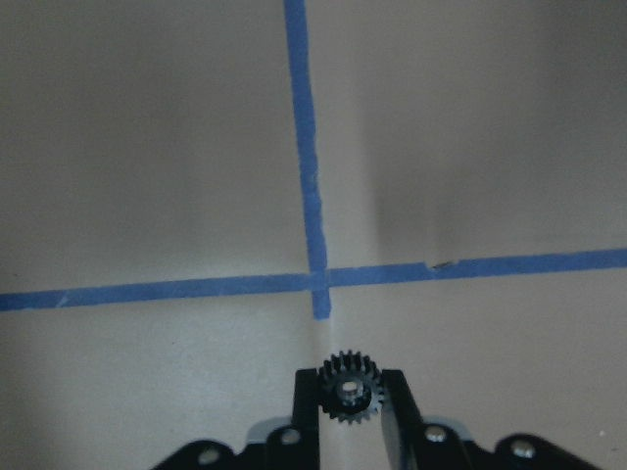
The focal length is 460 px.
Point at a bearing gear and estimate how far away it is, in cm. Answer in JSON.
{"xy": [351, 397], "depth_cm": 14.8}
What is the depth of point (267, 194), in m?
0.23
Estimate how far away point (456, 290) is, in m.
0.23
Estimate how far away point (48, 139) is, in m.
0.23
